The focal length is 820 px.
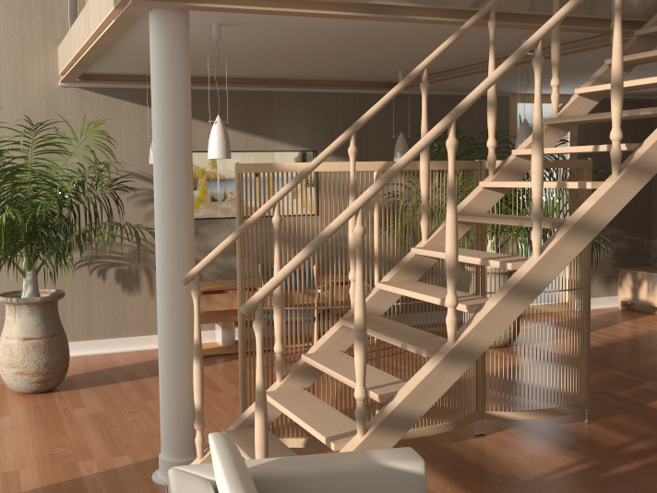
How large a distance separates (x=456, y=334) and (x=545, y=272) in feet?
1.57

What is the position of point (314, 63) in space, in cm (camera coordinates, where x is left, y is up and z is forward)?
(12, 149, 665)

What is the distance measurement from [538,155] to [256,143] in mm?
4548

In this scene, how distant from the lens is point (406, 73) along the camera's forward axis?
24.6 ft

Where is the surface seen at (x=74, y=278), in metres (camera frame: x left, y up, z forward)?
(2.25, -0.28, 7.14)

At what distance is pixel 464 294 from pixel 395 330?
361 millimetres

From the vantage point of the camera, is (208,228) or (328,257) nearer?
(208,228)

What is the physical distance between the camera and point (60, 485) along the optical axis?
13.7ft

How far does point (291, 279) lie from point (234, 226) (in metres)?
1.35

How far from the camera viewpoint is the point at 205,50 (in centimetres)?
583

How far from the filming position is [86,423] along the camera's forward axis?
5.21 metres

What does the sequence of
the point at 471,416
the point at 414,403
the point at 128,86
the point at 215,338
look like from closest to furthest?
1. the point at 414,403
2. the point at 471,416
3. the point at 128,86
4. the point at 215,338

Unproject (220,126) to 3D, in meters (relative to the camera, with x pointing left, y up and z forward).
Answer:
(0.65, 0.72, 4.85)

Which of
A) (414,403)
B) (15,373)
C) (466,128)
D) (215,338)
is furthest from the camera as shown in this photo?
(466,128)

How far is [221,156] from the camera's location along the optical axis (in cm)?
483

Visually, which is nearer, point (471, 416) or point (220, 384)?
point (471, 416)

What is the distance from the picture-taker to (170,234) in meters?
4.09

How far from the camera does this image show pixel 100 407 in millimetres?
5564

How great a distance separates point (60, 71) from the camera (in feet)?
22.4

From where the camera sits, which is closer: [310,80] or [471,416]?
[471,416]

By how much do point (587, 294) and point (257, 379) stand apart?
2.78m

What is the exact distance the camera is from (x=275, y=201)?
4028mm

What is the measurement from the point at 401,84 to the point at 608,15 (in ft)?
5.01
